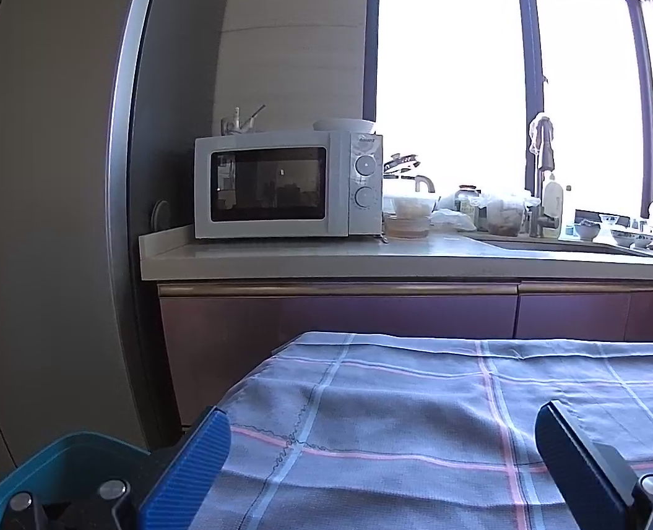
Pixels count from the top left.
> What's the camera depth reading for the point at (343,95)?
roughly 1179 millimeters
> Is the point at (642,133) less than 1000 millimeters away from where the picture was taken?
no
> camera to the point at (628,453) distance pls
roughly 207 millimeters
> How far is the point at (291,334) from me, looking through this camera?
roughly 704 millimeters
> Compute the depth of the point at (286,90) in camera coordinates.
roughly 1172 millimeters
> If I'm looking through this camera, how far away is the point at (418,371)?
roughly 386 millimeters
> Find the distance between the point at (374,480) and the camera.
roughly 222 millimeters
